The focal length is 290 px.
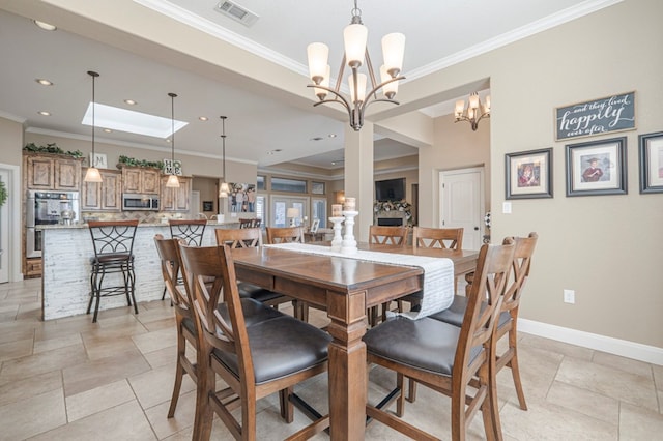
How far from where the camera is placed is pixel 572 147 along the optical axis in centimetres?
253

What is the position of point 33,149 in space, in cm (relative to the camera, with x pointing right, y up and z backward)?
(-519, 124, -508)

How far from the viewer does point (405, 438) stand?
1402 millimetres

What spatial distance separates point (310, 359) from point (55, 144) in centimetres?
707

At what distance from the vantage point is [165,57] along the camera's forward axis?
8.40 feet

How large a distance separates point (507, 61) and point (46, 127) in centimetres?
742

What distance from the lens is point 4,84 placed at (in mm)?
3703

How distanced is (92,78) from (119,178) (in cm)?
323

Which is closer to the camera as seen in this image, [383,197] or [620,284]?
[620,284]

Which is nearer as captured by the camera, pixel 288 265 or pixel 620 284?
pixel 288 265

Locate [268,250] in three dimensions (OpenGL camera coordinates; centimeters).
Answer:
(-44, -21, -207)

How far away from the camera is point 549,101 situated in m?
2.65

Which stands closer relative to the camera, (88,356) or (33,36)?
(88,356)

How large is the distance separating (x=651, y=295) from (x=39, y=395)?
13.8 ft

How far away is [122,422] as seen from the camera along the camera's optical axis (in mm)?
1504

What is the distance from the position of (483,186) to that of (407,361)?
15.8 feet

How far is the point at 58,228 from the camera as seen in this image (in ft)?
10.0

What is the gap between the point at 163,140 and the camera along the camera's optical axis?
630 centimetres

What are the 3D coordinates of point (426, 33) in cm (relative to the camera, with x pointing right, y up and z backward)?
(92, 181, -282)

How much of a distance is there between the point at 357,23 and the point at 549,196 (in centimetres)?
222

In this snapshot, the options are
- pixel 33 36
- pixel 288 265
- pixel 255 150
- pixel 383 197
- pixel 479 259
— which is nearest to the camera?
pixel 479 259

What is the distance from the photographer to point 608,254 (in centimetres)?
237

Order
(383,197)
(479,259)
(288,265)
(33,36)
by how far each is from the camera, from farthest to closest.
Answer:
1. (383,197)
2. (33,36)
3. (288,265)
4. (479,259)
